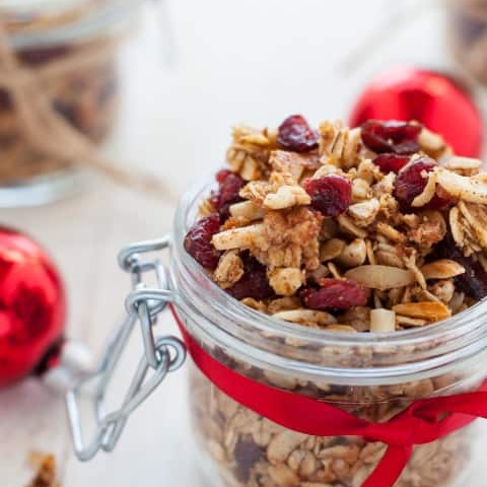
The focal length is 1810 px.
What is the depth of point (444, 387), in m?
0.431
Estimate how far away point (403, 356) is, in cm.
41.4
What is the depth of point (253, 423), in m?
0.433
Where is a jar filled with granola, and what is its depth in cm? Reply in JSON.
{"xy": [343, 305], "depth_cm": 41.5}
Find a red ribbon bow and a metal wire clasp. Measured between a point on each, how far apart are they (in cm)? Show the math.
Red ribbon bow: pixel (393, 466), depth ≈ 42.6 cm
Metal wire clasp: pixel (116, 347), depth ≈ 46.9 cm
Gap across the image ≈ 7.6 cm
Depth gap = 46.9 − 42.6 = 4.3 cm
Straight-line distance = √(gap across the image² + depth gap²) = √(7.6² + 4.3²) = 8.7 cm
